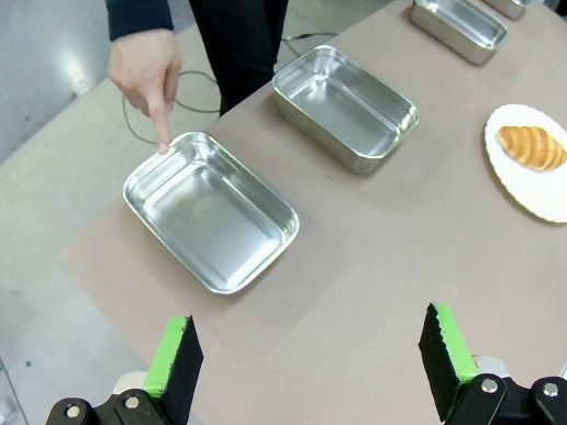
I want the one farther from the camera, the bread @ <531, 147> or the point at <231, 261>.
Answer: The bread @ <531, 147> lies farther out.
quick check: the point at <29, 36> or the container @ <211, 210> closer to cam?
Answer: The container @ <211, 210>, it seems.
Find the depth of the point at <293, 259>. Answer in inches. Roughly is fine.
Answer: Somewhere near 18 inches.
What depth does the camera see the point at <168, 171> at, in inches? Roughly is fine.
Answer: Maybe 19 inches.
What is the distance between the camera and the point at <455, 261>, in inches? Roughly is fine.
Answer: Somewhere near 19 inches.
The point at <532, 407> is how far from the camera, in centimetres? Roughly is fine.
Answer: 8 centimetres, roughly.
